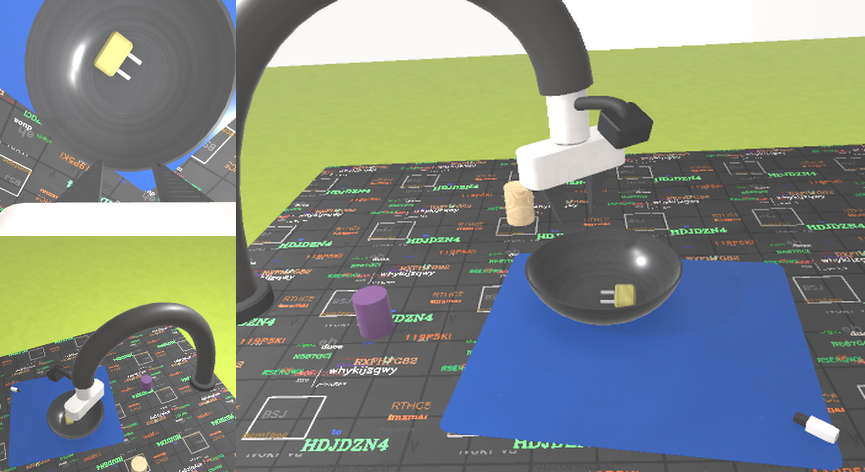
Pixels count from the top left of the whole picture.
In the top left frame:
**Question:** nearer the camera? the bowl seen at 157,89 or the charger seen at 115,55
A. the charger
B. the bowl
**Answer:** A

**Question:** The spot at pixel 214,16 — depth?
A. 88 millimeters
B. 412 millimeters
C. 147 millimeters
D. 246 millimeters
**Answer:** C

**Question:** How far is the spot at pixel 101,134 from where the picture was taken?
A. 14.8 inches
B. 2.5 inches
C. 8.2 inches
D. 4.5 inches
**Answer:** C

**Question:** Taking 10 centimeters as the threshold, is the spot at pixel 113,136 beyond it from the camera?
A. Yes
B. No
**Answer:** A

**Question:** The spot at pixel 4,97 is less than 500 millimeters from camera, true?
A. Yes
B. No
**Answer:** A

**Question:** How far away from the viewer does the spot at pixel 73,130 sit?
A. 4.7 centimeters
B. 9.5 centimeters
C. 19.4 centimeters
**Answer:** C

